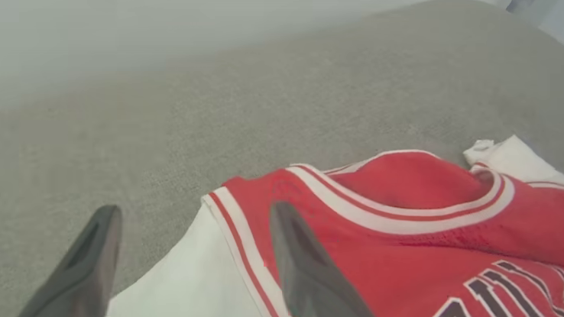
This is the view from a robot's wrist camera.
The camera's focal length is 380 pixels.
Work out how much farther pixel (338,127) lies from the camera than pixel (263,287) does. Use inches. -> 5.3 in
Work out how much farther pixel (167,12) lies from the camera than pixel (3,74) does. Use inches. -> 3.7 in
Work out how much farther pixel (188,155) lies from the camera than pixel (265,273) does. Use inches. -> 2.9 in
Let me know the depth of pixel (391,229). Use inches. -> 10.2 in
